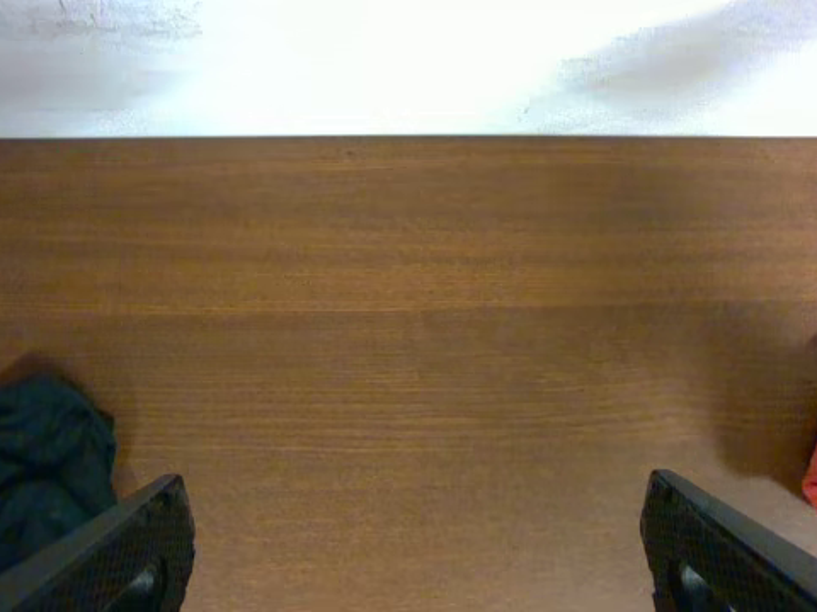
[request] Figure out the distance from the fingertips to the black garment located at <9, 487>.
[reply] It's 0.380 meters.
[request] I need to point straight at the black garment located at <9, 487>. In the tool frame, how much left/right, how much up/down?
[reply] Shift 0.267 meters to the left and 0.188 meters down.
